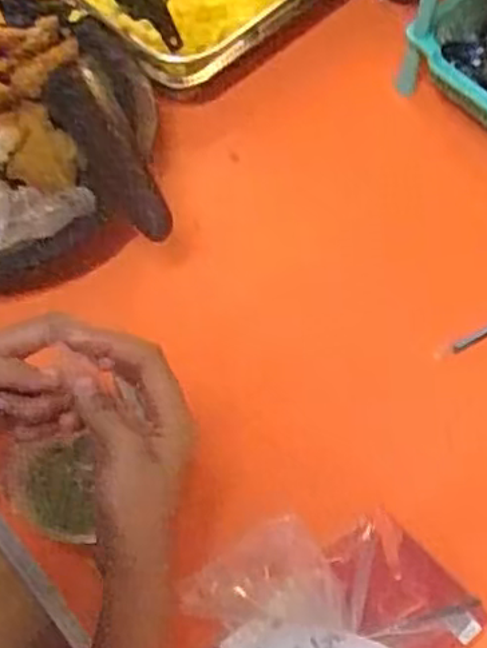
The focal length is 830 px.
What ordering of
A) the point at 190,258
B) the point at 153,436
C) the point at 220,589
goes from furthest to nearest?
the point at 190,258, the point at 220,589, the point at 153,436

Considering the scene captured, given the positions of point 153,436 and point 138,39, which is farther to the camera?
point 138,39

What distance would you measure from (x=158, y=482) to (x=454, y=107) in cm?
58.6

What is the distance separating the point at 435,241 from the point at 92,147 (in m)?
0.365

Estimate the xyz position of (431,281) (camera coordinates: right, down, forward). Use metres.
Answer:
(0.194, -0.041, 0.887)

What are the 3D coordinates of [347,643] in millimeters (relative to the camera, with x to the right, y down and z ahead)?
(66, 203, 507)

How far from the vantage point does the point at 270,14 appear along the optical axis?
898 millimetres

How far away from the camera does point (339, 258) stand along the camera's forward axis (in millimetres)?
890

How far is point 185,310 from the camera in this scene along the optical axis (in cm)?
81.5

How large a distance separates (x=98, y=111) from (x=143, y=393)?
0.389 metres

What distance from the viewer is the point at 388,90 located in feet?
2.961

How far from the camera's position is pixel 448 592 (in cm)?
57.1

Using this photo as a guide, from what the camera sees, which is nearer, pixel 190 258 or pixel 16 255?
pixel 16 255

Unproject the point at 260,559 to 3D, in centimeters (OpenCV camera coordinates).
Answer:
(1.2, 16.2, 55.3)

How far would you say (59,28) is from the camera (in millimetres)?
853

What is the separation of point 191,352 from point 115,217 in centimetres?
17.4

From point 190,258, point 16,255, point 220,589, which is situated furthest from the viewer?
point 190,258

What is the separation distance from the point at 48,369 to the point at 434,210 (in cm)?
54.0

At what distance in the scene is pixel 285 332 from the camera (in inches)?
33.68

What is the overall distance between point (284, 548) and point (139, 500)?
0.516 ft

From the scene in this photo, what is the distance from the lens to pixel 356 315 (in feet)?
2.879

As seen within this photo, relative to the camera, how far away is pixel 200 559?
0.527 metres
